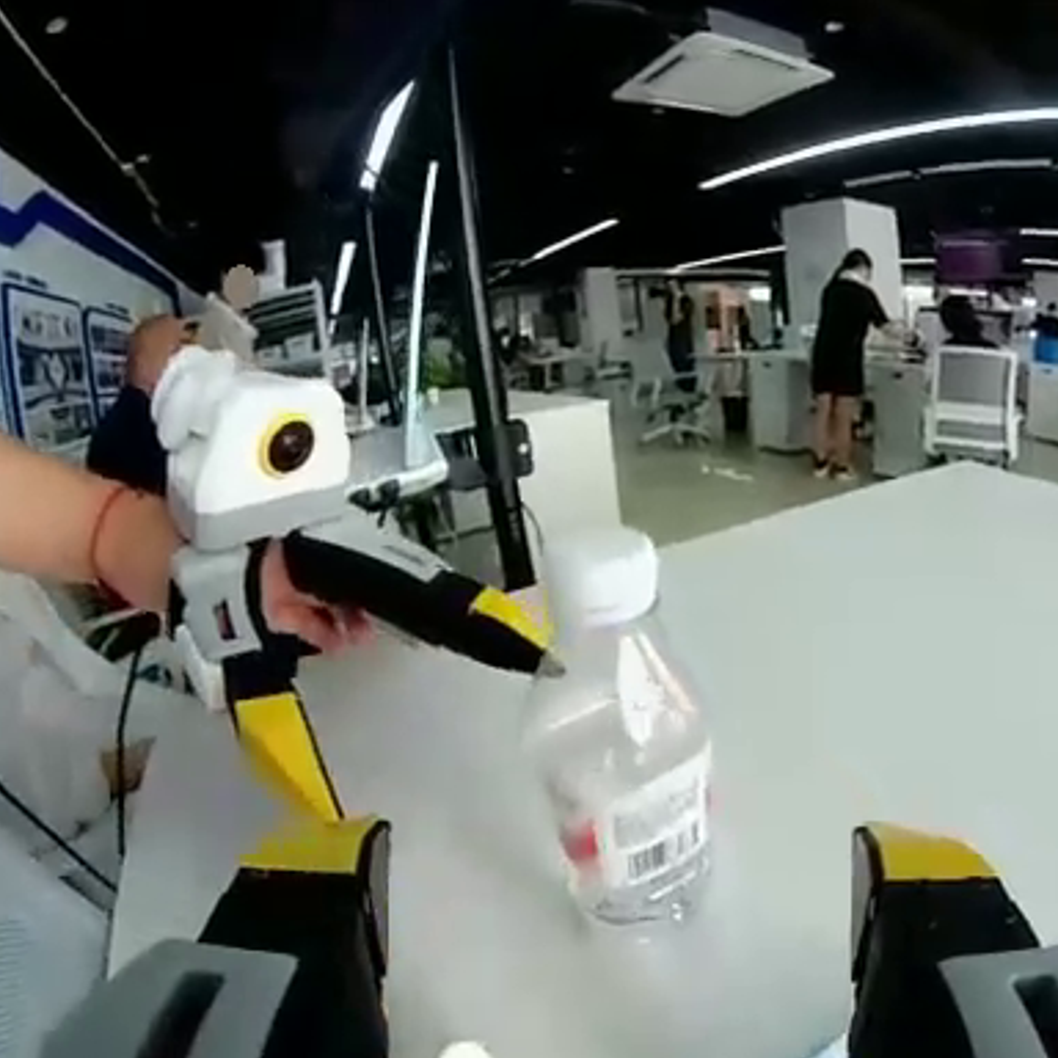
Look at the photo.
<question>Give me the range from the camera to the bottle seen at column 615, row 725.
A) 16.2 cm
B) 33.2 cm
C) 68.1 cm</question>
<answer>A</answer>
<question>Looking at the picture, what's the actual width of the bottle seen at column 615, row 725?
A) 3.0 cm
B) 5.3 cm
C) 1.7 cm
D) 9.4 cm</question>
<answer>B</answer>
